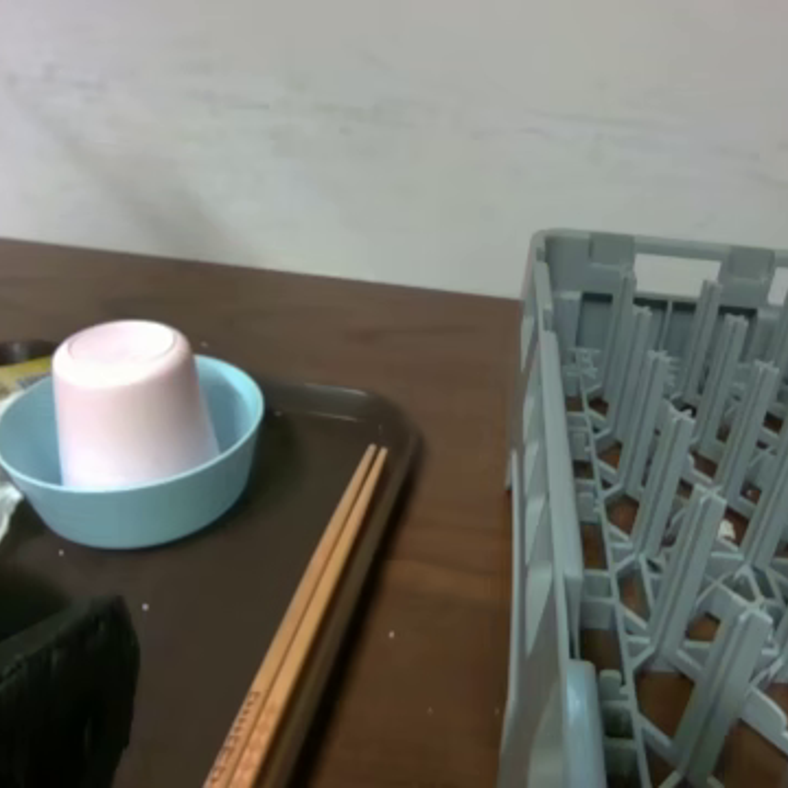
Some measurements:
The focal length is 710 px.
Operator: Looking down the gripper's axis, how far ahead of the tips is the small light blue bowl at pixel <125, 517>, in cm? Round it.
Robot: 18 cm
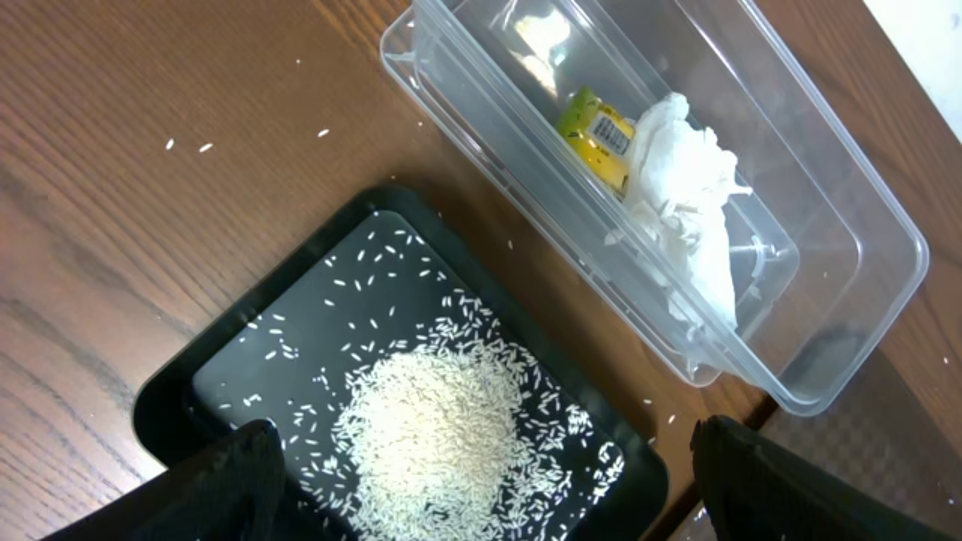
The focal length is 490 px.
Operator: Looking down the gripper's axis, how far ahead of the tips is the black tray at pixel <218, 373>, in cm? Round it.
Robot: 16 cm
